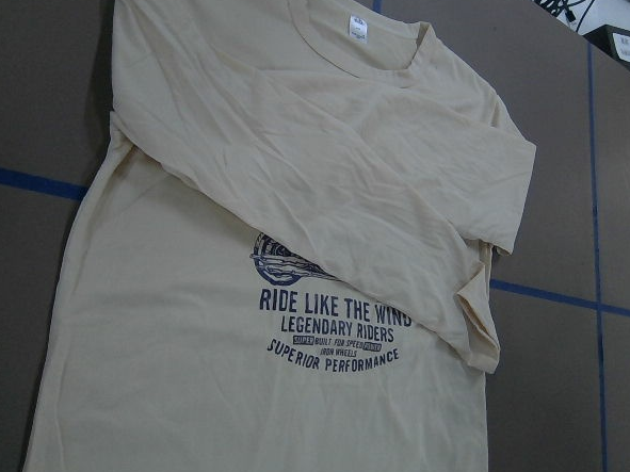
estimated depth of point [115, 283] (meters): 0.329
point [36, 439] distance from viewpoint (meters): 0.290
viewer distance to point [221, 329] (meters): 0.363
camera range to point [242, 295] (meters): 0.377
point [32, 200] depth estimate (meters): 0.312
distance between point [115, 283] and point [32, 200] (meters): 0.072
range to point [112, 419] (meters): 0.314
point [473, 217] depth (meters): 0.525
